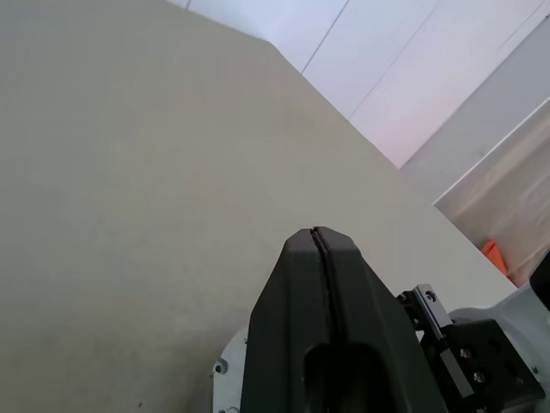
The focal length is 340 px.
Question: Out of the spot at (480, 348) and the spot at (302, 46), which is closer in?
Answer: The spot at (480, 348)

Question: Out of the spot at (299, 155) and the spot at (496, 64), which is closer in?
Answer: The spot at (299, 155)

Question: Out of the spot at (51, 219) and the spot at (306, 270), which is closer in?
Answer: The spot at (306, 270)

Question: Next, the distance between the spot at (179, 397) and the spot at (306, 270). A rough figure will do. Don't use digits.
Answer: One hundred twenty-one millimetres

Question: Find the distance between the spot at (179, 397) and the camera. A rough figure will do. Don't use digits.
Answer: One hundred fifty-four millimetres

